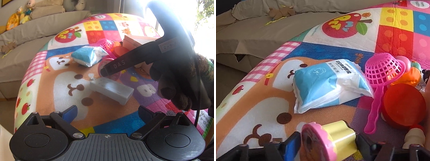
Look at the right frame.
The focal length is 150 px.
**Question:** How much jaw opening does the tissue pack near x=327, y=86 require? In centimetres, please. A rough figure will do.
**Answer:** Approximately 7 cm

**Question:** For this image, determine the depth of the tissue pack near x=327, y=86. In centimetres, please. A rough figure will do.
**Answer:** Approximately 20 cm

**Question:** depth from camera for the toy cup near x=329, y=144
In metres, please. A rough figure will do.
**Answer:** Approximately 0.10 m

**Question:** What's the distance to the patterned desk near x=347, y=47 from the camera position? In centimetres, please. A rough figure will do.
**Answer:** Approximately 37 cm

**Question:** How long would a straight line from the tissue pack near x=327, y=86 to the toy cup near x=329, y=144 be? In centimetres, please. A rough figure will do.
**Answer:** Approximately 10 cm

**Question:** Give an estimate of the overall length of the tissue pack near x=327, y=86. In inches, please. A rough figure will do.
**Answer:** Approximately 4 in

